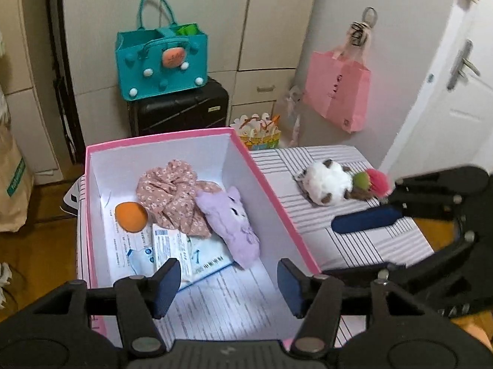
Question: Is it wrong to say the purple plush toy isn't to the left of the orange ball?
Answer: No

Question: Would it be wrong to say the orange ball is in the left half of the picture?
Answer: No

